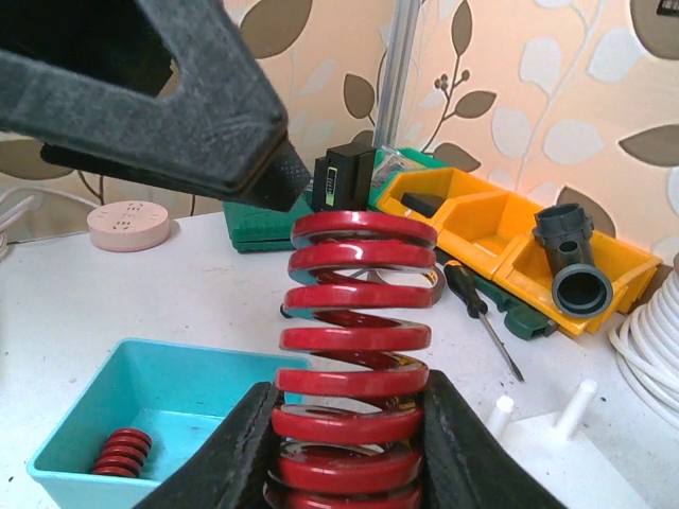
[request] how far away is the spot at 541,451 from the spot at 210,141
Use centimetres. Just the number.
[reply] 36.6
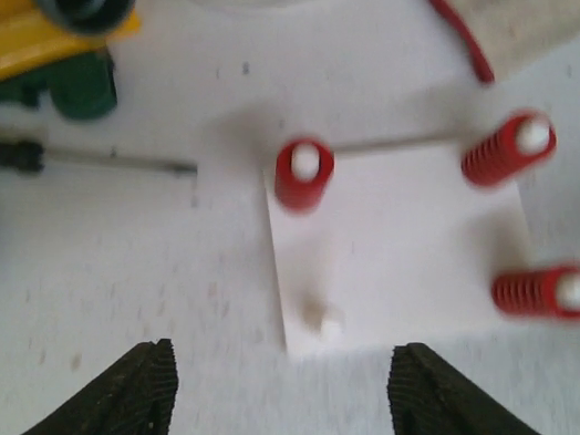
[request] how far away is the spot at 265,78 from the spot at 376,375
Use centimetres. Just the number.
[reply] 20.9
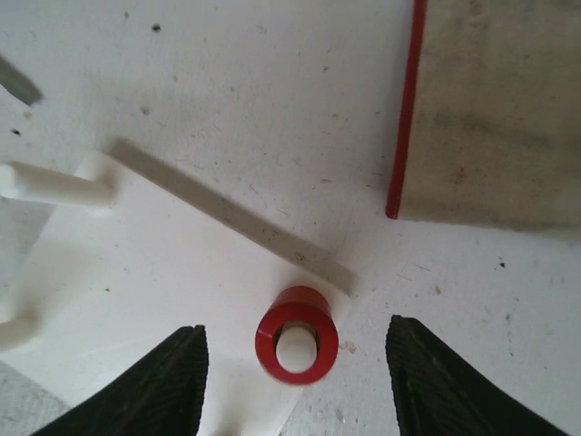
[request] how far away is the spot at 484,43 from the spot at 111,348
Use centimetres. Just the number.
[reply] 24.8
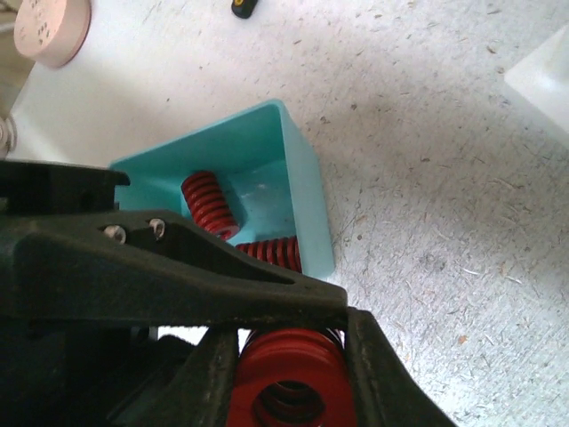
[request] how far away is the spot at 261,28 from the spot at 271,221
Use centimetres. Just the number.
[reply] 16.5
